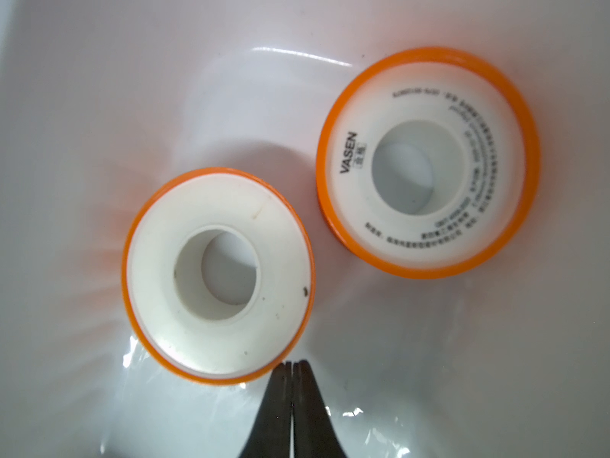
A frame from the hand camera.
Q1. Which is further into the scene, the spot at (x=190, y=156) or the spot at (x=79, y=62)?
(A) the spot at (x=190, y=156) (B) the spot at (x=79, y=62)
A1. A

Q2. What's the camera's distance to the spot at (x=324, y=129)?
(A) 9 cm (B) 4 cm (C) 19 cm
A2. A

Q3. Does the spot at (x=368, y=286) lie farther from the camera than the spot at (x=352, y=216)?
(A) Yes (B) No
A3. A

